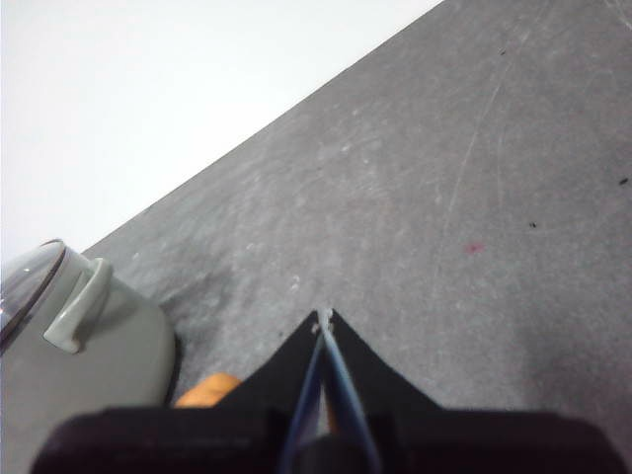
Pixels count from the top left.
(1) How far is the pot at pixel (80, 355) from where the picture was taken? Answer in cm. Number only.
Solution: 30.7
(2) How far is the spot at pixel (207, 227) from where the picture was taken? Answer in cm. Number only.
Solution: 61.4
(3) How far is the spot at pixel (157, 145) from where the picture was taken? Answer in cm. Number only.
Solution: 82.8
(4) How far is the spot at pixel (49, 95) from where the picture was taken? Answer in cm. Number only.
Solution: 77.6
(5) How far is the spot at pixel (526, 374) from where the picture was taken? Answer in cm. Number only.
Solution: 21.0
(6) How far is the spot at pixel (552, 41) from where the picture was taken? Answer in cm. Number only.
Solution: 39.8
